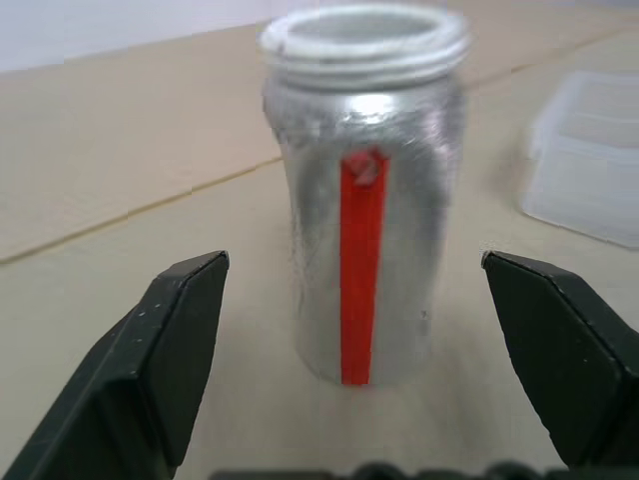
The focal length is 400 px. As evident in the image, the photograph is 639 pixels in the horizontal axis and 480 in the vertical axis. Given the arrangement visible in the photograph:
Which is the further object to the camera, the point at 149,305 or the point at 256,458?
the point at 256,458

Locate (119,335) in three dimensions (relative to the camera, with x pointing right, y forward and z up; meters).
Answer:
(-0.032, 0.063, -0.015)

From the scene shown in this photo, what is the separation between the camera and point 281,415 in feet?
0.375

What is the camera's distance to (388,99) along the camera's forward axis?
7.1 cm

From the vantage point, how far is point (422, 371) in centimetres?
12.4

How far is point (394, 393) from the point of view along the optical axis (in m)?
0.119

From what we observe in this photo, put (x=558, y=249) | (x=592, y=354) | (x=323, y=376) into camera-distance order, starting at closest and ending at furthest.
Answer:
(x=592, y=354), (x=323, y=376), (x=558, y=249)

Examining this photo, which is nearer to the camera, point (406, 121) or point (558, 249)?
point (406, 121)

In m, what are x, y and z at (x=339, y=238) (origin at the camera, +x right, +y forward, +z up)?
(0.004, 0.076, 0.001)

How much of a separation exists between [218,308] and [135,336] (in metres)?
0.031

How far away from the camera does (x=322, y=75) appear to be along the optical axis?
2.59 inches

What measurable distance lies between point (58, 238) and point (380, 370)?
0.172 metres

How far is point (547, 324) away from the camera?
0.244 ft

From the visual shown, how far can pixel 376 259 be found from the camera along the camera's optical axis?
0.267 ft

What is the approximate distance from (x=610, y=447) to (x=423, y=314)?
6.2 centimetres

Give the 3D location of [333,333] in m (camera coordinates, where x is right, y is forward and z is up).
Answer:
(0.004, 0.113, -0.027)

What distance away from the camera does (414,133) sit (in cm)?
7.6

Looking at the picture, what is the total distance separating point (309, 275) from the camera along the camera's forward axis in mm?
91

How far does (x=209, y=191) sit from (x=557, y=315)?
19.1cm

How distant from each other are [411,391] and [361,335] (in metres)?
0.029

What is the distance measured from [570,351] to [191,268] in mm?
73

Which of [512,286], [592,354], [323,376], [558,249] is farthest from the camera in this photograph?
[558,249]
